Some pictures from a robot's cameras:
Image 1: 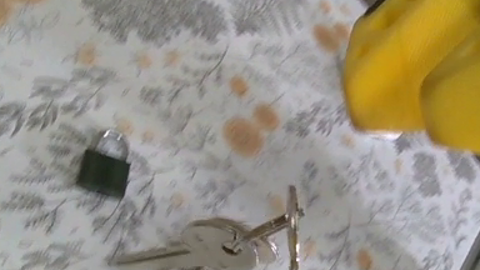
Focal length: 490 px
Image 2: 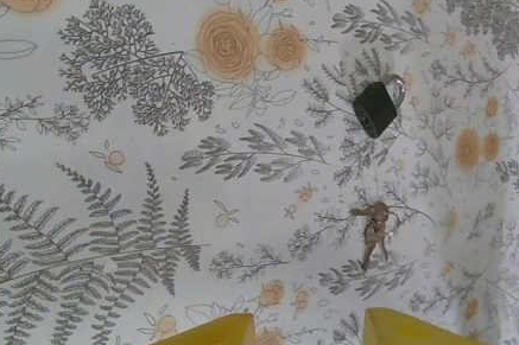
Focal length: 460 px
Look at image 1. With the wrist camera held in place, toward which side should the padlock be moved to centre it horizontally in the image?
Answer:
right
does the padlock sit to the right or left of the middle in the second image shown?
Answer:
right
